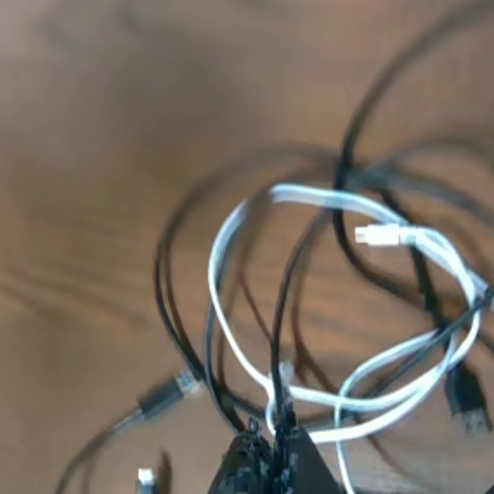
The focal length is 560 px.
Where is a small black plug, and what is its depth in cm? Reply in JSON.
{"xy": [461, 382], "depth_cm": 27.4}
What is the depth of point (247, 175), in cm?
36.2
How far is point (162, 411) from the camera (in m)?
0.348
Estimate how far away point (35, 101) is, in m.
0.476
